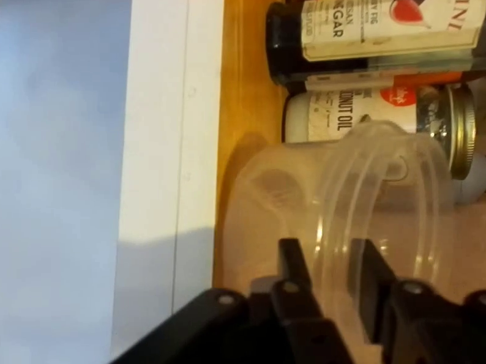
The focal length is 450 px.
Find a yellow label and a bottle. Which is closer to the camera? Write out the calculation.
Yellow label: pixel (363, 25), depth ≈ 28.0 cm
Bottle: pixel (431, 111), depth ≈ 32.0 cm
Comparison: 28.0 < 32.0
Closer to the camera: yellow label
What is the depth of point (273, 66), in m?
0.306
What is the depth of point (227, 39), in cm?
22.0
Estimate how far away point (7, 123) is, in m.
0.631
